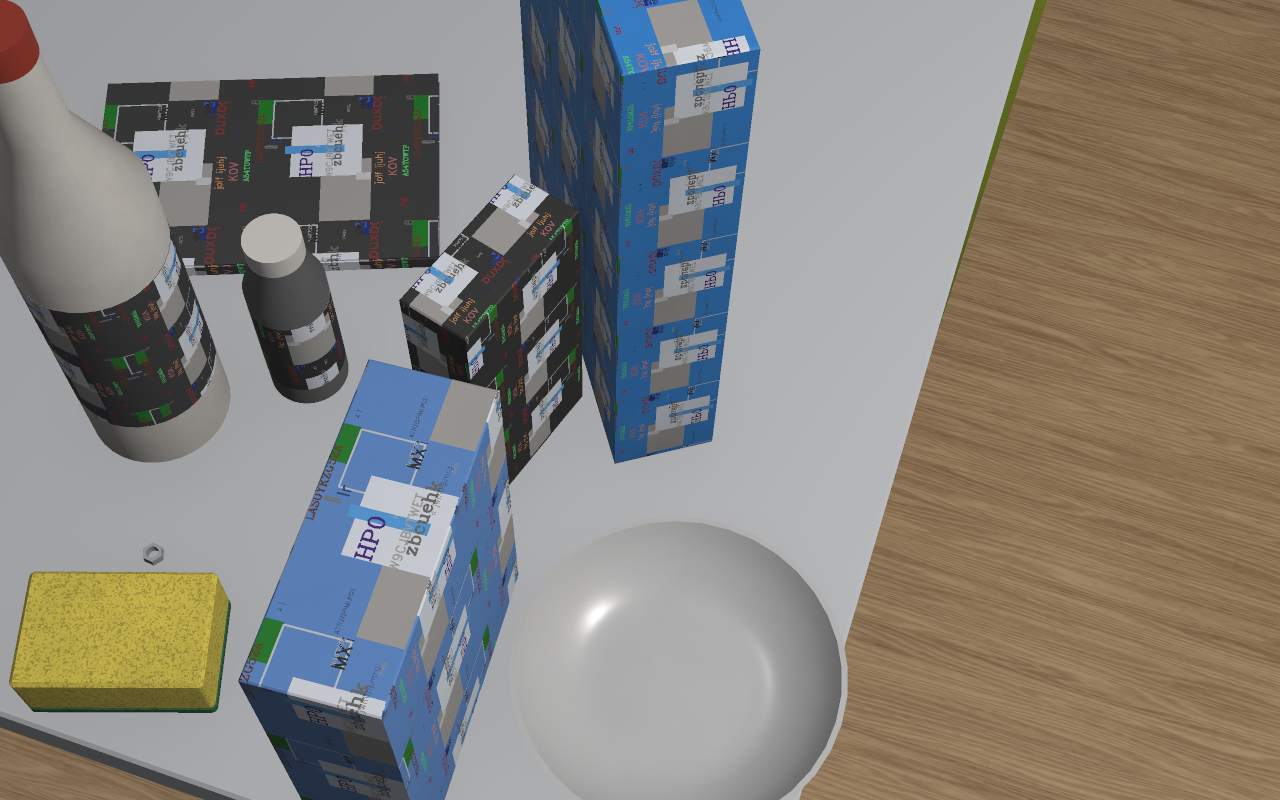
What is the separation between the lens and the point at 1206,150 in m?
1.962

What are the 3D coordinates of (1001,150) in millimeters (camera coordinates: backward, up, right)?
(-1955, 292, 423)

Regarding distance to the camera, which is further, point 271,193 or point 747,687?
point 271,193

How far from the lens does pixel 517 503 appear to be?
0.899 meters

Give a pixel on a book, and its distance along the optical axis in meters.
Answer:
(291,164), 0.997 meters

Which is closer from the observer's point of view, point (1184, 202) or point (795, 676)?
point (795, 676)

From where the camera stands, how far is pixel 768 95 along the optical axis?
104.3 cm

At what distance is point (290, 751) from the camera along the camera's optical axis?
0.712 meters

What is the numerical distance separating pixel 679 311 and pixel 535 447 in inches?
6.03

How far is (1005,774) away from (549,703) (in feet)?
2.867

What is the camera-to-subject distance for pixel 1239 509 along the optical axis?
68.05 inches

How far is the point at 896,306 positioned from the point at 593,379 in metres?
0.185

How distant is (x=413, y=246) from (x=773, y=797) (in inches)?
15.02

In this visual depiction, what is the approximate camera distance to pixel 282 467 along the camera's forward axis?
90.7cm

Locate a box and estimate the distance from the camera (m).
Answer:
(646, 194), 0.705 m

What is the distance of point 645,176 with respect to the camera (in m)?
0.694

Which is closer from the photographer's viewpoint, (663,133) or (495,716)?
(663,133)

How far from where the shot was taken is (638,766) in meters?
0.825

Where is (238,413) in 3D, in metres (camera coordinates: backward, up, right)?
(-0.923, -0.007, -0.222)
